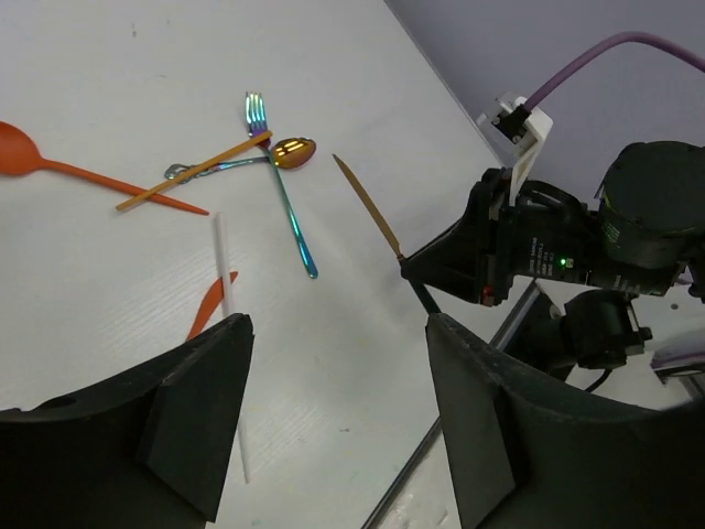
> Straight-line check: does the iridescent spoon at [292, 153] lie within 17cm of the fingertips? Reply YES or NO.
NO
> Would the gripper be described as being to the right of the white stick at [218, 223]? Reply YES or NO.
YES
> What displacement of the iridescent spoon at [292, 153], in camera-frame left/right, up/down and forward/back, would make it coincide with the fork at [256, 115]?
Left by 4.1cm, up by 4.4cm, forward by 0.7cm
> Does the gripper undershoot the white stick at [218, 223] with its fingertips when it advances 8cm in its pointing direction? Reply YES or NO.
YES
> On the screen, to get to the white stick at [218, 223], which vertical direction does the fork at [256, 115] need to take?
Down
